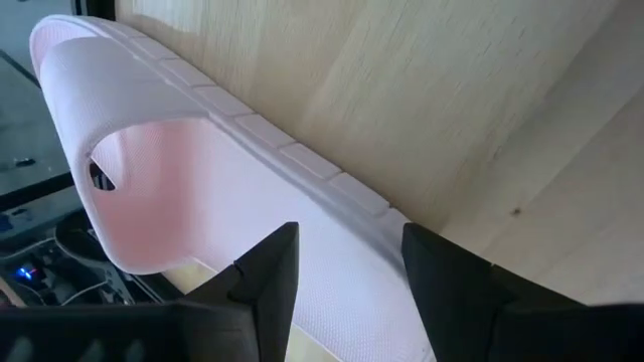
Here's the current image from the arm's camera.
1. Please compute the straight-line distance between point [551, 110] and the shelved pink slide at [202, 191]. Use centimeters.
It's about 20.7 cm.
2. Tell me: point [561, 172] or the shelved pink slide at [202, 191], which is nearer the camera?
That would be point [561, 172].
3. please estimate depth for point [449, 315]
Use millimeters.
Its depth is about 76 mm.
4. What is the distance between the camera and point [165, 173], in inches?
8.6 in from the camera.
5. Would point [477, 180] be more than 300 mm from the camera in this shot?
No
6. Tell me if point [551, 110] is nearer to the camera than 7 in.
Yes
